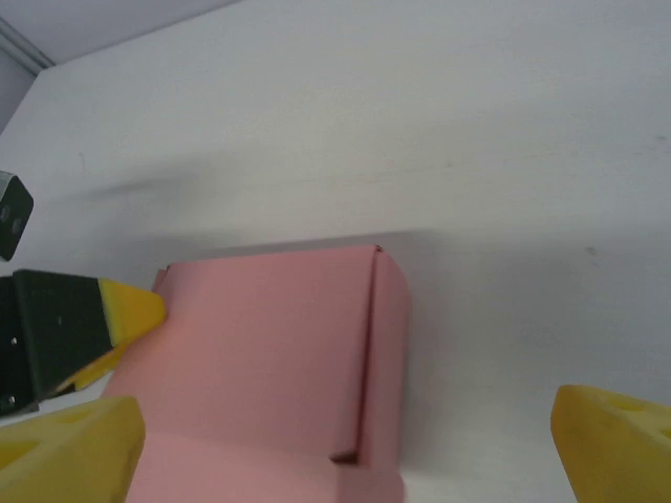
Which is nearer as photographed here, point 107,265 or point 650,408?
point 650,408

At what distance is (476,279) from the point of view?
8.62 inches

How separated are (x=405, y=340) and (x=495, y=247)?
7.0 cm

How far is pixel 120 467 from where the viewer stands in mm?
87

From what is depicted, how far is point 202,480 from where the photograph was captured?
0.540 feet

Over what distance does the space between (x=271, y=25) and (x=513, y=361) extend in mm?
385

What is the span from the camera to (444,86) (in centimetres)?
28.7

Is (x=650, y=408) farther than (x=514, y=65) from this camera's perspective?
No

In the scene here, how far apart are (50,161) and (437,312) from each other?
0.478 metres

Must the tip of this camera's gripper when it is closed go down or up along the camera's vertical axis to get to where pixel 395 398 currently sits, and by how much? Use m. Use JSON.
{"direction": "down", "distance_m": 0.033}

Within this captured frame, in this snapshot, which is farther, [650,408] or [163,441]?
[163,441]

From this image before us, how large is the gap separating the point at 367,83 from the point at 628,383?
0.846 ft

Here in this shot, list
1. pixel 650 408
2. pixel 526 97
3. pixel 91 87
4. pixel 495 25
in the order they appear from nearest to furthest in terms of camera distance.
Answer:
pixel 650 408
pixel 526 97
pixel 495 25
pixel 91 87

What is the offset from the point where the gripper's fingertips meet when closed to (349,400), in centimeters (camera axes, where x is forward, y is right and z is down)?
(6.1, 0.4, 2.1)

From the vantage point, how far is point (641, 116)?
0.223 meters

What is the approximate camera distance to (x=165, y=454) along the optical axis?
0.176 metres

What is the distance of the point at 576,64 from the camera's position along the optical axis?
254mm

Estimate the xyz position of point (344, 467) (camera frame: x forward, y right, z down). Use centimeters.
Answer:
(14.4, 0.2, 7.7)

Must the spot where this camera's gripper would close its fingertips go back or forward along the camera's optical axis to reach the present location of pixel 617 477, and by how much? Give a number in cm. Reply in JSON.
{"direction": "back", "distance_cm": 2.0}

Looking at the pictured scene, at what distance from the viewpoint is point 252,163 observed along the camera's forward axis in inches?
12.94

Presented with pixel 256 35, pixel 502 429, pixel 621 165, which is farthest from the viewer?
pixel 256 35

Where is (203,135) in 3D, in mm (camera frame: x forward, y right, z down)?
(372, -122, -105)

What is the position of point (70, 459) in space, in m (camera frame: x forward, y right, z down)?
(0.072, -0.047, 0.037)

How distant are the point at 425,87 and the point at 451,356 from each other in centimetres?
19.2

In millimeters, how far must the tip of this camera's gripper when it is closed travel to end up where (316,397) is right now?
70

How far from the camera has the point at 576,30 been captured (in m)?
0.265
